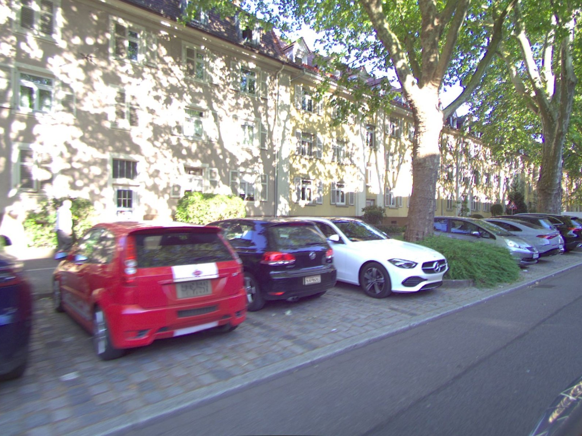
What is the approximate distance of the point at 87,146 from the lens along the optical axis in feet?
48.5

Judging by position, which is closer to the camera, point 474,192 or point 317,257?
point 317,257

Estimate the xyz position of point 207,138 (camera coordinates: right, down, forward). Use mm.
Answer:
(-4325, -3955, 18481)

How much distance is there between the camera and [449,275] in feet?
23.5

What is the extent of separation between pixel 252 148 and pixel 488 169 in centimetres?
3536

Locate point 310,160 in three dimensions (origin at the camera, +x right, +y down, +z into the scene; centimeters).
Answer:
(129, -366, 2390)

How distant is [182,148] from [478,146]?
3716 centimetres

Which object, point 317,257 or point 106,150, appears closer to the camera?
point 317,257

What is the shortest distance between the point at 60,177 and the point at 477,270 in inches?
584

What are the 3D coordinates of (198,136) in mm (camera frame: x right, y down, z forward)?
(-4773, -4015, 18360)

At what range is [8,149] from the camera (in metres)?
13.1

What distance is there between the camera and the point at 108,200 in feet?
50.5

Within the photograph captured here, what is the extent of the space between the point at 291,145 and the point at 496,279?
16184mm

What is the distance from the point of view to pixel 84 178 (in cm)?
1470

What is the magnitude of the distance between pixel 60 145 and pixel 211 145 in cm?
683

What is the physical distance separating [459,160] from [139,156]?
3346cm

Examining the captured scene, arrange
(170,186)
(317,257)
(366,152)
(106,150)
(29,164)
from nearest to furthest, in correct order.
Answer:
(317,257)
(29,164)
(106,150)
(170,186)
(366,152)

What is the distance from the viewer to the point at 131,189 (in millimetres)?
16223

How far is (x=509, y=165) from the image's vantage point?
1927 inches

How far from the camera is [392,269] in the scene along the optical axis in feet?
21.5

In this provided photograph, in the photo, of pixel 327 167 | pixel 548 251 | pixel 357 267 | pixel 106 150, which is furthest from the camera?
pixel 327 167

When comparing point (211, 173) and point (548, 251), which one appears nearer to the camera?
point (548, 251)

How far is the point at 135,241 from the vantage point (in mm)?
3843
